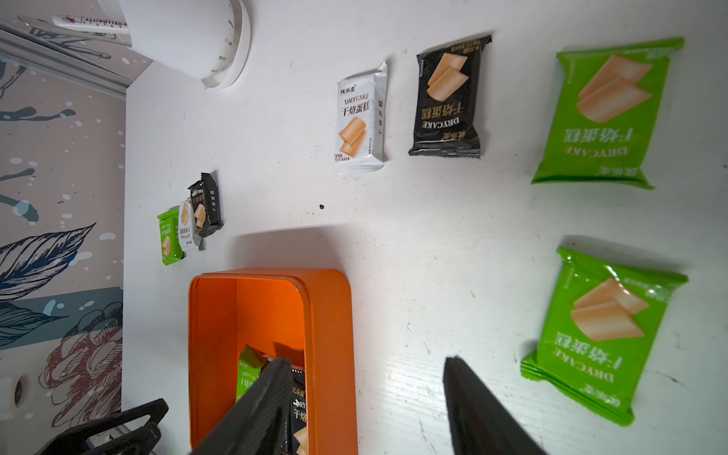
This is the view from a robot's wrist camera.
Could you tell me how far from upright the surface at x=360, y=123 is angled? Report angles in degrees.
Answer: 89°
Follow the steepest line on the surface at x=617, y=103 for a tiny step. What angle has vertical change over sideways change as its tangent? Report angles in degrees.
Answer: 1°
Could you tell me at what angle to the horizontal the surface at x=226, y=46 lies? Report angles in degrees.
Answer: 85°
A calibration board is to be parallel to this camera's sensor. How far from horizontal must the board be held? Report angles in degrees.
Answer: 32°
